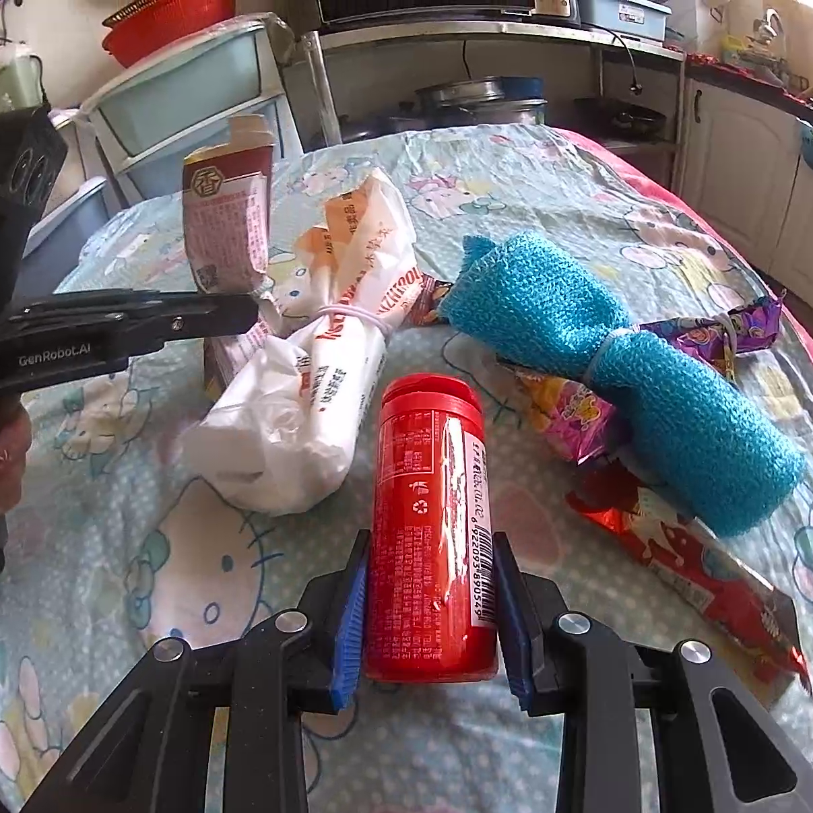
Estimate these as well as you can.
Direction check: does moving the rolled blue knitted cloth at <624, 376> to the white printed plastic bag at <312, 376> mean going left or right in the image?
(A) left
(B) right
A
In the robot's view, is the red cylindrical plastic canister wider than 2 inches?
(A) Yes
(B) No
B
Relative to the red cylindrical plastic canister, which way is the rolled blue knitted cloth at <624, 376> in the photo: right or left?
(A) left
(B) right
B
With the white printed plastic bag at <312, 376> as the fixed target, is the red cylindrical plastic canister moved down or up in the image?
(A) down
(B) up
B
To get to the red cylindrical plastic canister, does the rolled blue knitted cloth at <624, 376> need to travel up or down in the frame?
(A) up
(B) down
B
